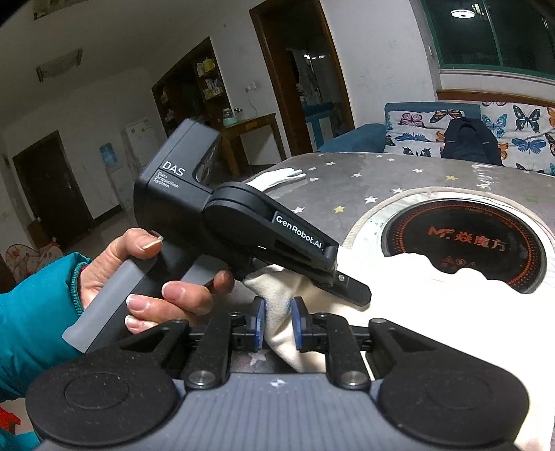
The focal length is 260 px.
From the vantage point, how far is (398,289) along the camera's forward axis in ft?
0.72

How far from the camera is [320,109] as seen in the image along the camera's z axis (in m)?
3.28

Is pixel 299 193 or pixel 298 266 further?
pixel 299 193

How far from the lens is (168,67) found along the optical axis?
3245 mm

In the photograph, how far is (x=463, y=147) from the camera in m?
1.12

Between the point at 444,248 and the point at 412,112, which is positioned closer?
the point at 444,248

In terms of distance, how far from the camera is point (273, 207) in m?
0.14

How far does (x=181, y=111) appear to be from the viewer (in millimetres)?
3764

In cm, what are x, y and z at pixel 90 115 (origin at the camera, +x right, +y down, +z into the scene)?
(-323.5, -215.4, 319.3)

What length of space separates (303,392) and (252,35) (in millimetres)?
3102

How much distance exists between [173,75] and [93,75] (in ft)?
5.32

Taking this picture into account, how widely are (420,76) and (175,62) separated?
11.470 feet

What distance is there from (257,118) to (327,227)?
2522 mm

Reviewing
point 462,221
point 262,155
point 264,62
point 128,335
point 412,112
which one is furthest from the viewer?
point 262,155

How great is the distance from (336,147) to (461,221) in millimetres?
1246

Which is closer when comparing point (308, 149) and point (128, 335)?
point (128, 335)

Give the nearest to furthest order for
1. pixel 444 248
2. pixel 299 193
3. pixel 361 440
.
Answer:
pixel 361 440, pixel 444 248, pixel 299 193

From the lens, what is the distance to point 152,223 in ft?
0.54

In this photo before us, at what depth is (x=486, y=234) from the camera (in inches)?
10.20

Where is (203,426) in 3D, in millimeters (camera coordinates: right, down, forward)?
(-15, 37, 40)

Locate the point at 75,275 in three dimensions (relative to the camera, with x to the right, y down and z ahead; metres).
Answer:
(-0.172, 0.030, 0.169)

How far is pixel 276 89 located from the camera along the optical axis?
2429mm

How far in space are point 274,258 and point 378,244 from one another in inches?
7.85
